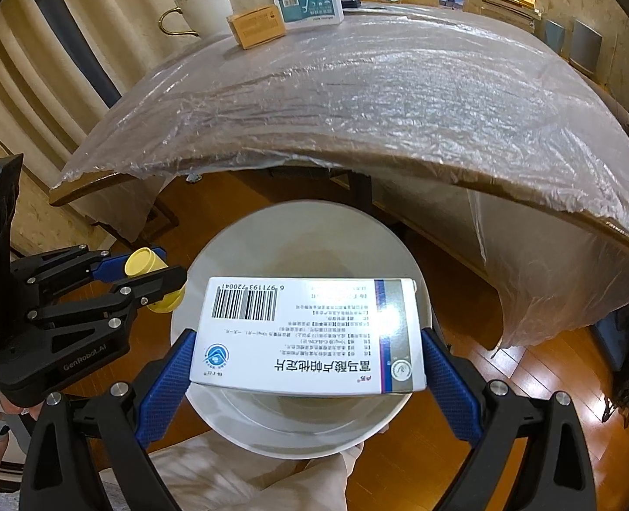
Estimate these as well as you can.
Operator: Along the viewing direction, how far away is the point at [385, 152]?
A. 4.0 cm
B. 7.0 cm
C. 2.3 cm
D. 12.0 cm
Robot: D
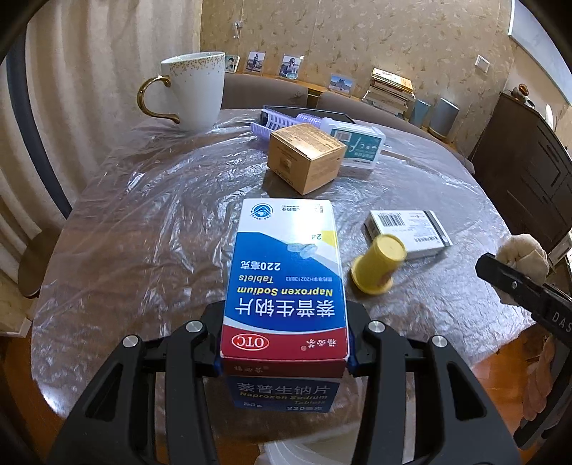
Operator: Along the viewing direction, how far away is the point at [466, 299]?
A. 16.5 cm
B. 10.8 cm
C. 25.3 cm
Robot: A
